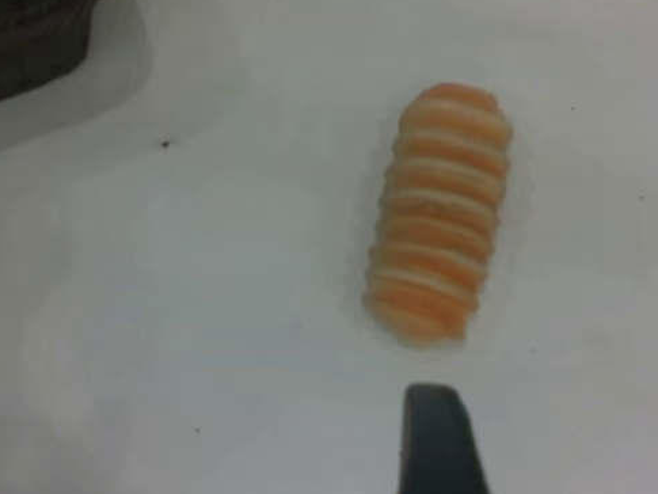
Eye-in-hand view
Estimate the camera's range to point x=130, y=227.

That's 47.7 cm.

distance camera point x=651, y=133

Maybe 48.3 cm.

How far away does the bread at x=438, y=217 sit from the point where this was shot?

Maybe 42.4 cm.

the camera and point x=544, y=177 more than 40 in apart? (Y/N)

N

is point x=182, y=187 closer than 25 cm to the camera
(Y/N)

N

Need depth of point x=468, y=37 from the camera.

About 51.3 cm.

